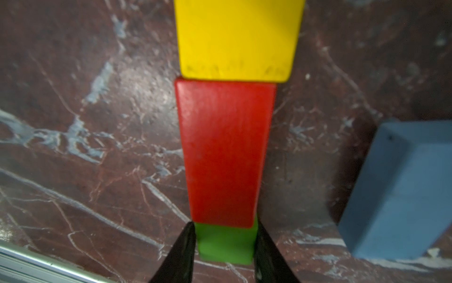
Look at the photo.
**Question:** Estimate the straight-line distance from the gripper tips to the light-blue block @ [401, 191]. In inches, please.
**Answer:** 3.2

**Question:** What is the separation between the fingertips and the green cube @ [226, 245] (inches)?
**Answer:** 0.5

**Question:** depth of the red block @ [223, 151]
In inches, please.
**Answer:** 2.1

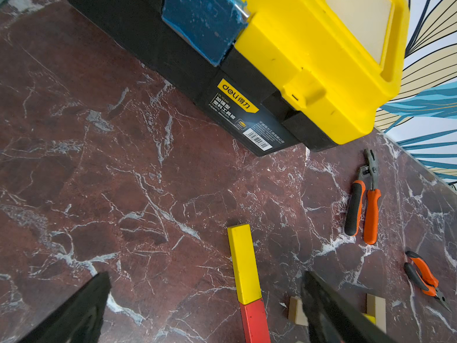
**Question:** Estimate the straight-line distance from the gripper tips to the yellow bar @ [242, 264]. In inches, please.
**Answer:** 7.3

